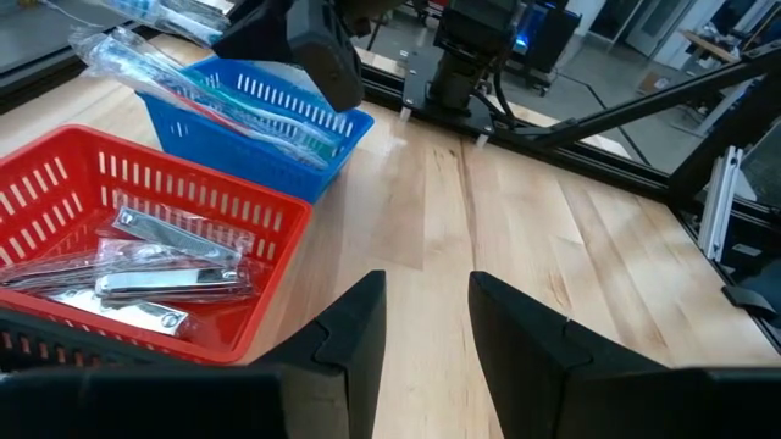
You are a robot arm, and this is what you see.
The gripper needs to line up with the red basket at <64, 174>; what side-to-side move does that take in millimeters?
Maybe 203 millimeters to the left.

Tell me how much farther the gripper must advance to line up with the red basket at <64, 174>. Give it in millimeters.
Roughly 127 millimeters.

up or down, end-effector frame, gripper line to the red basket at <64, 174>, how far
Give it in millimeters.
4 millimeters up relative to the gripper axis.

